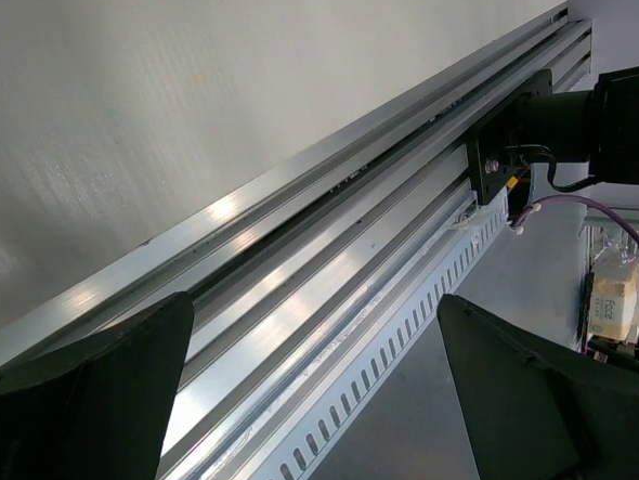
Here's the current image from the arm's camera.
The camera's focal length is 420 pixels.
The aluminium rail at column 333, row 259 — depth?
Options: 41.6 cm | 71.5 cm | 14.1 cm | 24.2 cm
24.2 cm

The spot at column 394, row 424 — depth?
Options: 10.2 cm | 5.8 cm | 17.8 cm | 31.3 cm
31.3 cm

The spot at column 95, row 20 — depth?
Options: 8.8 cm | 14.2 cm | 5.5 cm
14.2 cm

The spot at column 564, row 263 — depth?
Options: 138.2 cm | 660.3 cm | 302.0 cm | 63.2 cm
63.2 cm

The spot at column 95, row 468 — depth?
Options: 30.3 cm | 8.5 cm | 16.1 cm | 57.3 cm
8.5 cm

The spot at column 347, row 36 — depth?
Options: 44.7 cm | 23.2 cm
23.2 cm

